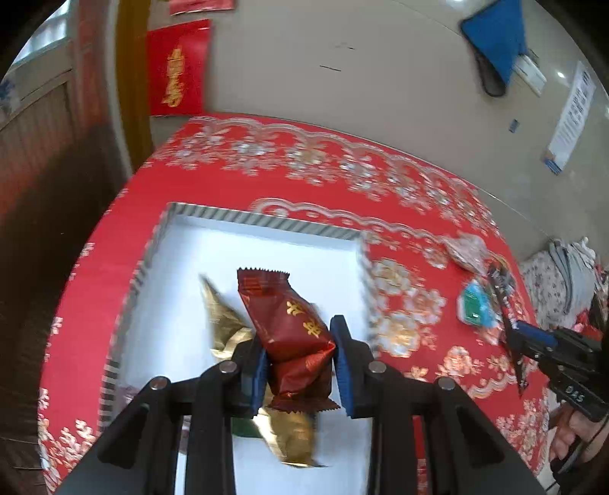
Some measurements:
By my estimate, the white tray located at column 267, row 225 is 25.2cm from the camera.
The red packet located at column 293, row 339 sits 9.0cm from the camera.
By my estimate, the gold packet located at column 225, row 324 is 17.3cm from the camera.
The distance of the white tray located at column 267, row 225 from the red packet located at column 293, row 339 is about 18.0cm.
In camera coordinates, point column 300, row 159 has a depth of 39.4cm.
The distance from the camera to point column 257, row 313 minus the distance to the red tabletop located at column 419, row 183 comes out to -36.4cm.
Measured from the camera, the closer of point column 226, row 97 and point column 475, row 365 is point column 475, row 365.
